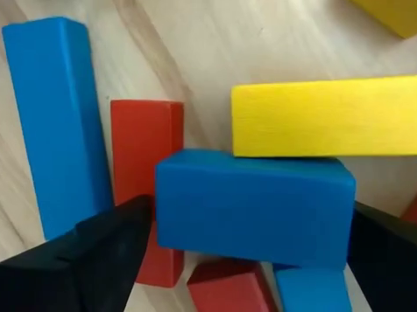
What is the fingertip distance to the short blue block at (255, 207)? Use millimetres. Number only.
28

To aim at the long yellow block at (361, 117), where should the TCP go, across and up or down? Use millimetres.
right by 30, up by 38

